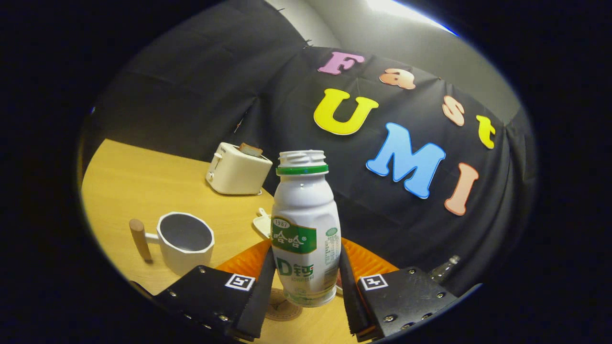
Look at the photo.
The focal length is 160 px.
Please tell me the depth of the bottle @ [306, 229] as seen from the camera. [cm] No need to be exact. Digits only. 10
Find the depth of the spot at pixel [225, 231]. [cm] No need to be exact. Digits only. 37
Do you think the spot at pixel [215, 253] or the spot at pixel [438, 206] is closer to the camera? spot at pixel [215, 253]
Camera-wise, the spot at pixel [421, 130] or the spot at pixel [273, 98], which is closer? spot at pixel [421, 130]
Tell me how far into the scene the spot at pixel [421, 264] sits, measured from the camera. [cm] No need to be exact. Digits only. 55
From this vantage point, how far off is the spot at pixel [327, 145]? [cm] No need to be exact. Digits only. 87
